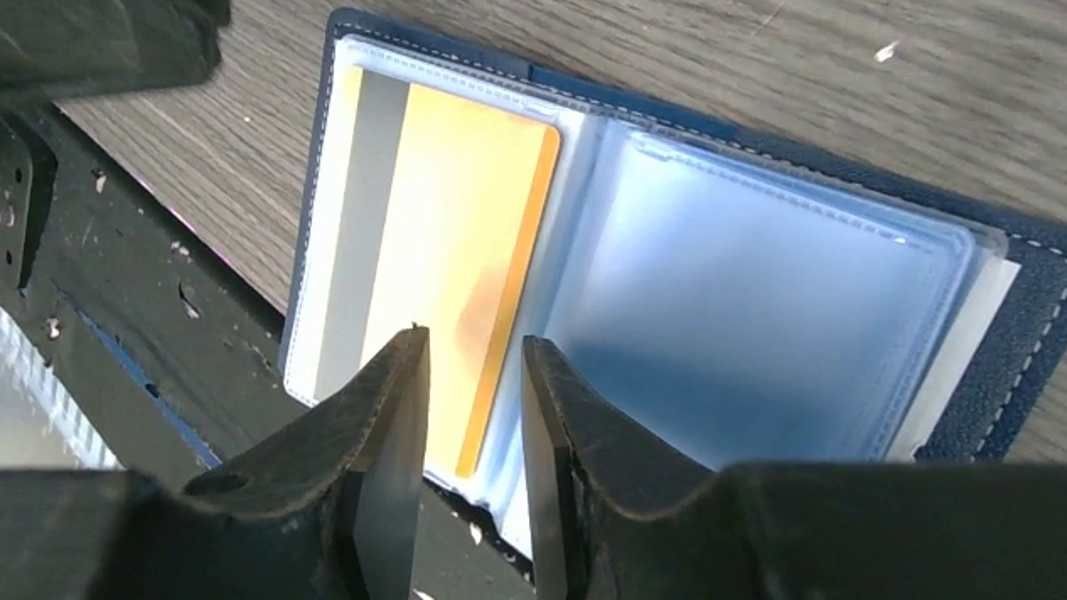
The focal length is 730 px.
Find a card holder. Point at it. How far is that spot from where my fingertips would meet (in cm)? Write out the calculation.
Where the fingertips would meet: pixel (467, 351), depth ≈ 14.9 cm
Card holder: pixel (803, 307), depth ≈ 11.9 cm
Forward = object depth - fingertip depth = 11.9 - 14.9 = -3.0 cm
Right of the fingertips ≈ 5.5 cm
Down from the fingertips ≈ -1.1 cm
Total distance = sqrt(forward^2 + right^2 + down^2) = sqrt((-3.0)^2 + 5.5^2 + (-1.1)^2) = 6.4 cm
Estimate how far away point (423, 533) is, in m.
0.20
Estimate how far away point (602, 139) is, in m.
0.14
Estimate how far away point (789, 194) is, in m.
0.12
